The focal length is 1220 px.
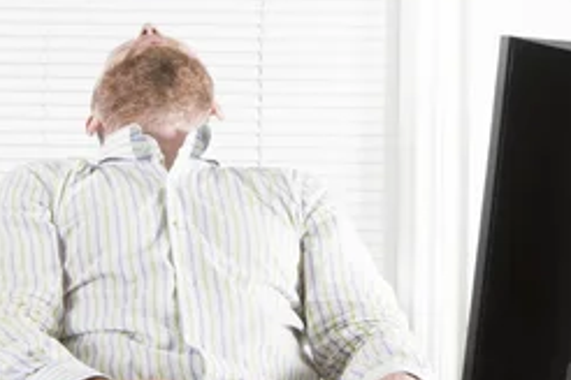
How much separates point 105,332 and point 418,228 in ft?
2.78

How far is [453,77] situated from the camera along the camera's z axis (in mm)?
2673

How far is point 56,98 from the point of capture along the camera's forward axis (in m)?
2.64

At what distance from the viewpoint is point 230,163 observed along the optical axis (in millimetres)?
2703

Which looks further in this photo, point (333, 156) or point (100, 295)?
point (333, 156)

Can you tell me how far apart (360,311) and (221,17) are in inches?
31.2

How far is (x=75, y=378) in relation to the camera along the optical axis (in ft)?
5.18

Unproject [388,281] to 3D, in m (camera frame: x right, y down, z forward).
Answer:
(0.22, 0.20, 2.73)

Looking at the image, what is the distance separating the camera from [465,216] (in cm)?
269

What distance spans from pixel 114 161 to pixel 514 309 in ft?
4.17

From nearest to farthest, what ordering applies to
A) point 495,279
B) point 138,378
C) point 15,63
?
point 495,279 → point 138,378 → point 15,63

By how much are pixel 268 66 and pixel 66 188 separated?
68 centimetres

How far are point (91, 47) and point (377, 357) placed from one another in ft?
3.25

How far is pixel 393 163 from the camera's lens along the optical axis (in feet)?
8.98

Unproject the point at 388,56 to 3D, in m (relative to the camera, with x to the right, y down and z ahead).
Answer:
(0.23, -0.30, 2.72)

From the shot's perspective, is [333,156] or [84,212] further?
[333,156]

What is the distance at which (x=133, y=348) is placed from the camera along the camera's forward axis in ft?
6.88

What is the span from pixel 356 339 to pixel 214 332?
252 mm

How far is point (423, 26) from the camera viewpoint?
267 centimetres

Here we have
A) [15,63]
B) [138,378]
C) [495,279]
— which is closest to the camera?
[495,279]

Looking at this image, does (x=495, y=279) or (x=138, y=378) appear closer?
(x=495, y=279)

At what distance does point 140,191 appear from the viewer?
2.19 m

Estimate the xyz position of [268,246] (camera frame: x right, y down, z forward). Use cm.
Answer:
(-3, 10, 222)
